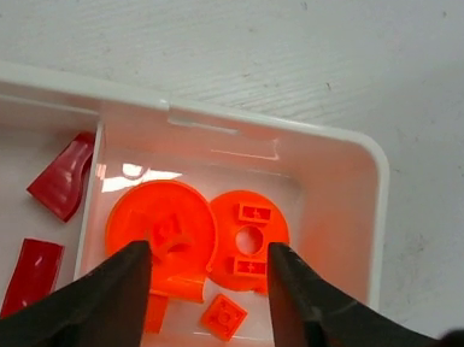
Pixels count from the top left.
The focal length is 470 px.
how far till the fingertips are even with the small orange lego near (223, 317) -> ~14 millimeters
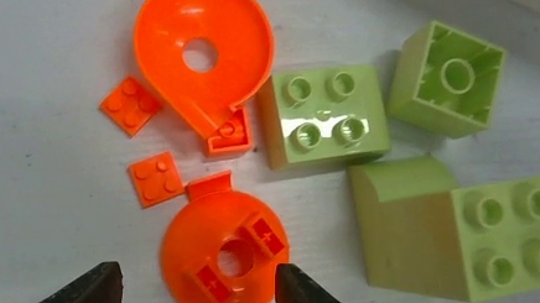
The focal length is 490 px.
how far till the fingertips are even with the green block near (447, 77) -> ~71 millimeters
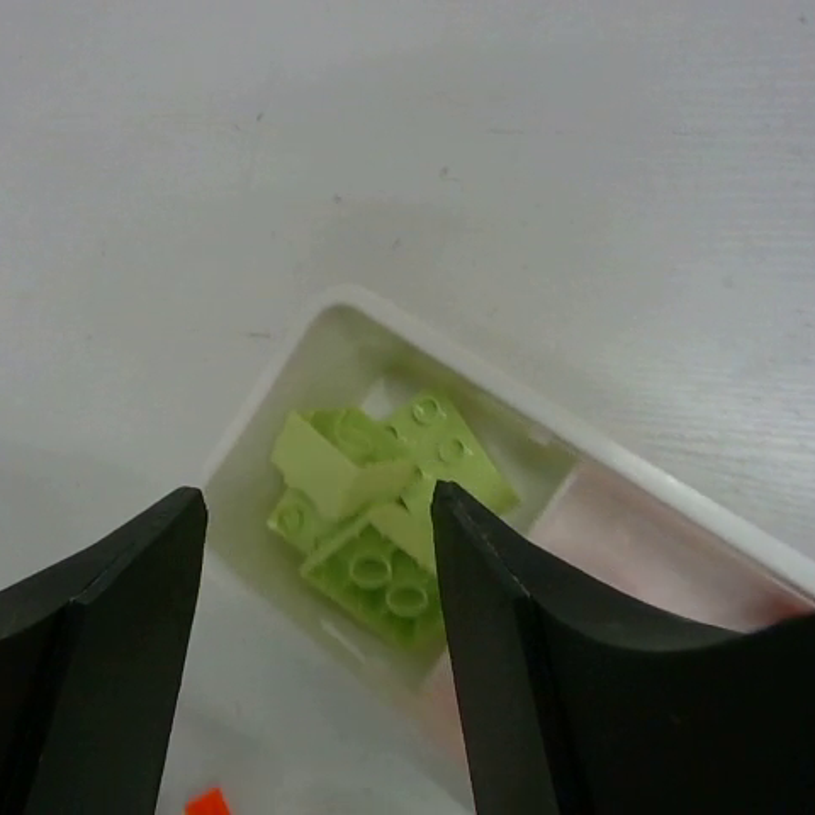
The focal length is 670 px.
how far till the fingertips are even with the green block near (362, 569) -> ~15 millimeters
